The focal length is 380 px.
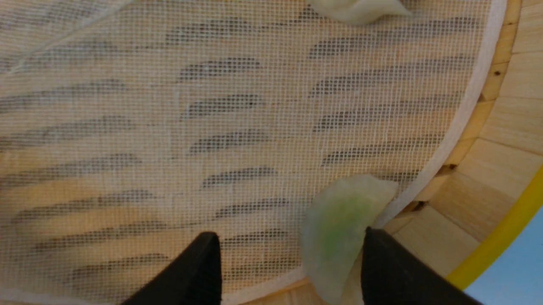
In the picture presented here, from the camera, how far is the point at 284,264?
160mm

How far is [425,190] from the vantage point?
16.0 centimetres

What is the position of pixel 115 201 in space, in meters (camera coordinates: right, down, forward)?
(-0.063, 0.016, 0.149)

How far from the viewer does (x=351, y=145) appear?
153 millimetres

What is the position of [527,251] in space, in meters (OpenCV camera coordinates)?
(0.127, 0.047, 0.197)

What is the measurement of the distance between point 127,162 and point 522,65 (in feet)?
0.502

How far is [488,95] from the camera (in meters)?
0.153

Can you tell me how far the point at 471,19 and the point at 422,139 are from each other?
0.049m

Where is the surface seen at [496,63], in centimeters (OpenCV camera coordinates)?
(8.4, -3.7, 15.1)

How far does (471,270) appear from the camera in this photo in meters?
0.128

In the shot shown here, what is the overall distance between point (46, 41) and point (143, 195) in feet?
0.211

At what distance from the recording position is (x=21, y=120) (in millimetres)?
140

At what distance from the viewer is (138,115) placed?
0.469 ft

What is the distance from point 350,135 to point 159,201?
79 millimetres

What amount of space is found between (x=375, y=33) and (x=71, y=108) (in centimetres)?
11.5

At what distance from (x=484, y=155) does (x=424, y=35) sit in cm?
5.1

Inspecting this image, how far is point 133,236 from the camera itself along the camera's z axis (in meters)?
0.152

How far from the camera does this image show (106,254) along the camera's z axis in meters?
0.152
